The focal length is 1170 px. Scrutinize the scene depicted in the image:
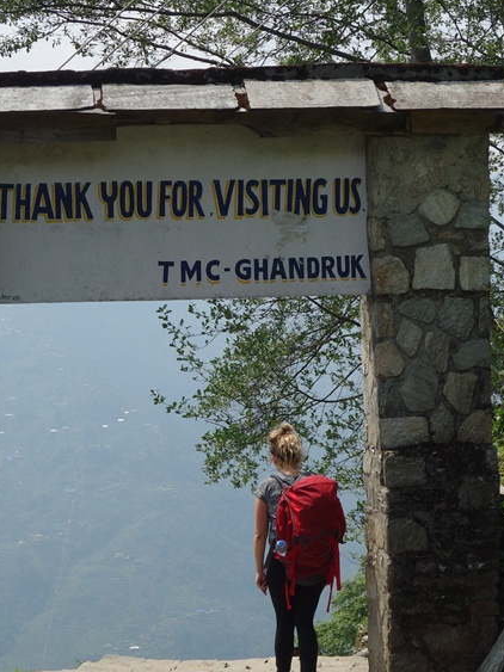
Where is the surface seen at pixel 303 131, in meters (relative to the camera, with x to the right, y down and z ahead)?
(0.29, -1.16, 6.76)

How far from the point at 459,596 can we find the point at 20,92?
3803 millimetres

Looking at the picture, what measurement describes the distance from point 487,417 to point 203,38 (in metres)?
9.36

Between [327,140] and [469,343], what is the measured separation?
145 cm

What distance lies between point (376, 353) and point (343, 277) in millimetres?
483

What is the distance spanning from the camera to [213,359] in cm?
1439

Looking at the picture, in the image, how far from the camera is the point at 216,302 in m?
13.7

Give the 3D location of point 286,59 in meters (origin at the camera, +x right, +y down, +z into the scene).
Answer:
(0.42, -3.44, 14.77)

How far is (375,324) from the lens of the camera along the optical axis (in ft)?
22.4

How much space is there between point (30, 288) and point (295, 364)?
26.9 ft

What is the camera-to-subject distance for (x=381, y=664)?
684 cm

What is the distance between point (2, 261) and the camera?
663 centimetres

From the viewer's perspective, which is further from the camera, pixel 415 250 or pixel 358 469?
pixel 358 469

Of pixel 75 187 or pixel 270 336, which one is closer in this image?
pixel 75 187

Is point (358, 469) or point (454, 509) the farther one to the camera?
point (358, 469)

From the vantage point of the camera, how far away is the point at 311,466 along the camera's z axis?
39.7 feet

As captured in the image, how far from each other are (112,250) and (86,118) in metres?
0.75

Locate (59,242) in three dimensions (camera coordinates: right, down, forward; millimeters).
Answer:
(-1102, -531, 6677)

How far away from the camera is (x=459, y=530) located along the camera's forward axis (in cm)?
678

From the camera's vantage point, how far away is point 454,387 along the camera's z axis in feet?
22.6

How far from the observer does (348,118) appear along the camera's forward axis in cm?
674
